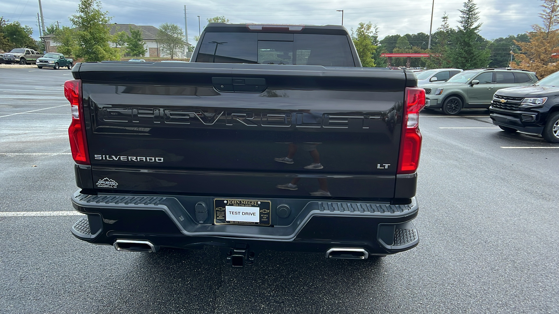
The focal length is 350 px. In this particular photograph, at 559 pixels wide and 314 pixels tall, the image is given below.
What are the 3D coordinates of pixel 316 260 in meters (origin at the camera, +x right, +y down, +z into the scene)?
(0.35, 0.98, 3.31)

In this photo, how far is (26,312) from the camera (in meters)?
2.50

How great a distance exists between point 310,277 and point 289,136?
4.70ft

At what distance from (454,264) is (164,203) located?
2.66 m

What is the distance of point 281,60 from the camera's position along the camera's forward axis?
3914 mm

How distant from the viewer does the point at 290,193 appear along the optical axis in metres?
2.33

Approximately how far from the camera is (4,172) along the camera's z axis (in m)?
5.87

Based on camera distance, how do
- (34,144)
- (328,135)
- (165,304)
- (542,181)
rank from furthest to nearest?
1. (34,144)
2. (542,181)
3. (165,304)
4. (328,135)

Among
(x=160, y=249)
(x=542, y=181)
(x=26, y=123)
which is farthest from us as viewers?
(x=26, y=123)

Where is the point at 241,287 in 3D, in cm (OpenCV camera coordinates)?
(-31, 106, 285)

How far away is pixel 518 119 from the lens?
8898mm

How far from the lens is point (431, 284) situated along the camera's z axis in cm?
294

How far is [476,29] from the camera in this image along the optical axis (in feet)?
106

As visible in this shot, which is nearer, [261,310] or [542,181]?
[261,310]

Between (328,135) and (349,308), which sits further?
(349,308)

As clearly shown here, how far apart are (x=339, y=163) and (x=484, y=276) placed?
1.91 m

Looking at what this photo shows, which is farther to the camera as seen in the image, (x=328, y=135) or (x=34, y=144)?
(x=34, y=144)

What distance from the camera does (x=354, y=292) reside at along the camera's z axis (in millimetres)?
2822

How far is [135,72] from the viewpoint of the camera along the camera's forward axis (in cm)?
218

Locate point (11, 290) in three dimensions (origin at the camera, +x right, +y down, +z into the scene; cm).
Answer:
(-210, 105, 274)

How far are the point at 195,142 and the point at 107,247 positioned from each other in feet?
6.40

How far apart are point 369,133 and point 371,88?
280mm

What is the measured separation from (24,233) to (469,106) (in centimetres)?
1484
